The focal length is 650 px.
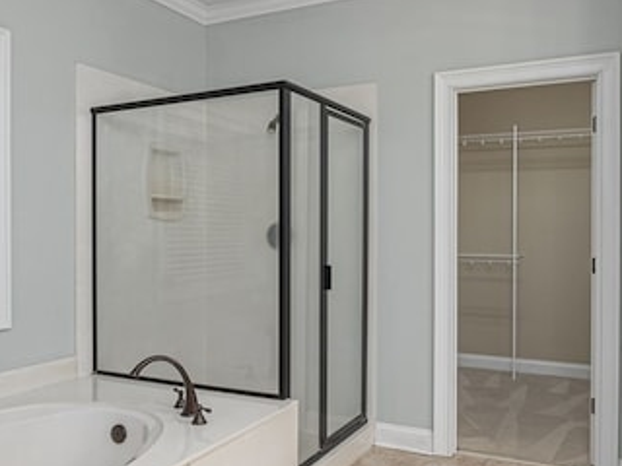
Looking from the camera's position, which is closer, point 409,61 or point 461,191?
point 409,61

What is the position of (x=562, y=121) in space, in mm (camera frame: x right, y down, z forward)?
(1938, -863, 5171)

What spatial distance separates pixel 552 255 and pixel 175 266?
11.0ft

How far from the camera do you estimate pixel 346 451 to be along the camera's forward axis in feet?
10.7

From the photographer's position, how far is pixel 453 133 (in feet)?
11.3

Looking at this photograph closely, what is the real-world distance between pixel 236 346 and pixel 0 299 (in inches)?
40.0

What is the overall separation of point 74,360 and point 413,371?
173cm

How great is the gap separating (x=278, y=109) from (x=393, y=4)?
117 centimetres

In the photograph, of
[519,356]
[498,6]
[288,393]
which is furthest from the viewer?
[519,356]

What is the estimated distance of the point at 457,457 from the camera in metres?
3.43

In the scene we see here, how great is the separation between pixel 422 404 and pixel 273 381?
105cm

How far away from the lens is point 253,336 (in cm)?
288

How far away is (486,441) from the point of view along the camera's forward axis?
12.1 ft

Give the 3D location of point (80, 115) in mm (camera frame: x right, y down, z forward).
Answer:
(-1090, -554, 3028)

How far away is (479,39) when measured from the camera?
3.35 metres

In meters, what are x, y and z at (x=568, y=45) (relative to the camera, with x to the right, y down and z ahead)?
(1.21, -0.89, 3.16)

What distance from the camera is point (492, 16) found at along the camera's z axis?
3319 mm

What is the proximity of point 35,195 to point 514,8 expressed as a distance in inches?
96.0

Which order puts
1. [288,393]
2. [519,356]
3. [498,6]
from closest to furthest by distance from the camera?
[288,393]
[498,6]
[519,356]

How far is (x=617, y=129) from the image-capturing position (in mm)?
3057

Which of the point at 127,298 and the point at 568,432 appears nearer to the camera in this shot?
the point at 127,298

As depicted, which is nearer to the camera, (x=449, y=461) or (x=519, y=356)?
(x=449, y=461)

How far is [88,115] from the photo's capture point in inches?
121
